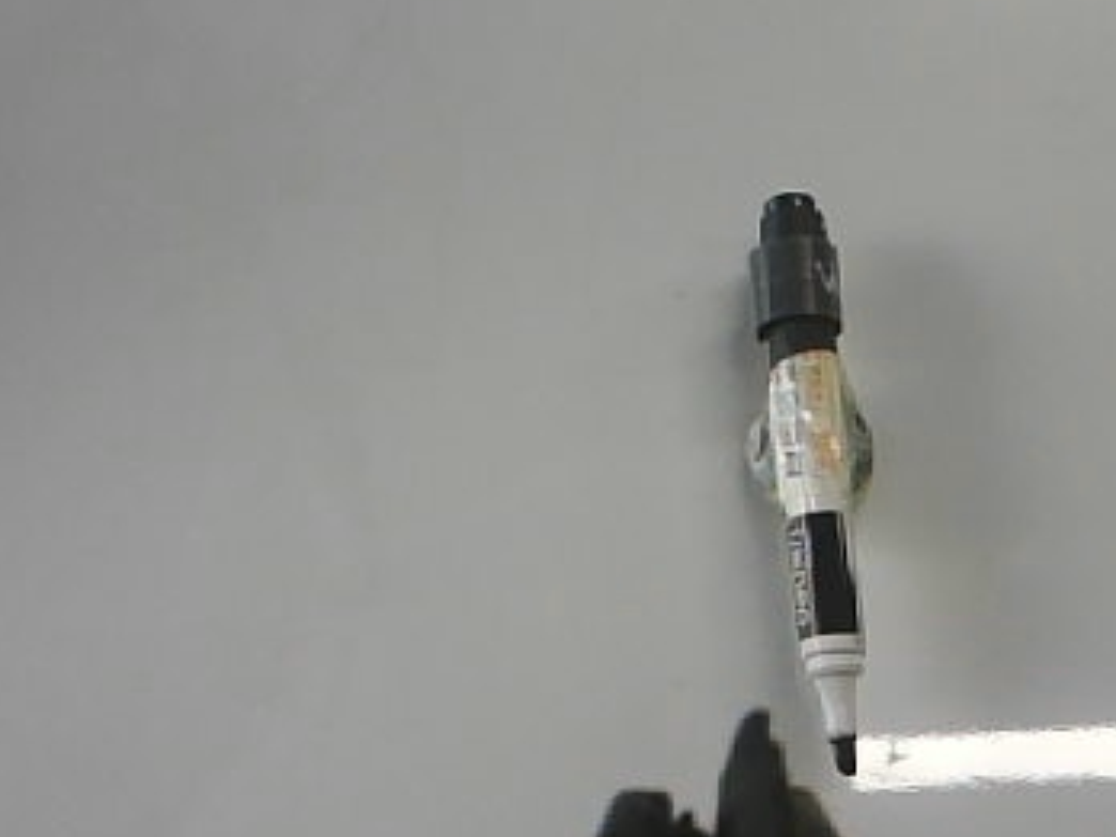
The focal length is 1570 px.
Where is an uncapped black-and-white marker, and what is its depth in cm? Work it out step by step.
Pixel: (809, 508)
Edges: (811, 197), (811, 681)
Span in the image = 681 − 197 = 484 px
Actual span ≈ 11.3 cm
Depth = focal length × actual span ÷ span in the image = 1570 × 11.3 ÷ 484 = 36.7 cm
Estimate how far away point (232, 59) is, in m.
0.404
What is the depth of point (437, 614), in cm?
36.8
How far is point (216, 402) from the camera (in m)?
0.381
